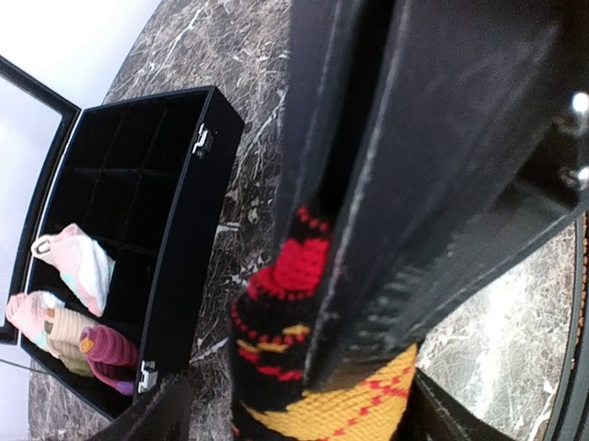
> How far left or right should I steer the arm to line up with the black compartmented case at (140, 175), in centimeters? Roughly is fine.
Left: 17 cm
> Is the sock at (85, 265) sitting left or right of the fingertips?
Left
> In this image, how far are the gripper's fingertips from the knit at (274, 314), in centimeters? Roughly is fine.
6 cm
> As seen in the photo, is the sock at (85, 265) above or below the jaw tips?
Above
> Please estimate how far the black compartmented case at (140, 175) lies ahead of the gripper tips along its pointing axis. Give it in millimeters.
251 mm
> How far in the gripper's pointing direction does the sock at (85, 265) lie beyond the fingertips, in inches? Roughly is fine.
6 in
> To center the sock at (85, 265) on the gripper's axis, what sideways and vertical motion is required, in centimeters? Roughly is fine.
Left: 20 cm, down: 6 cm
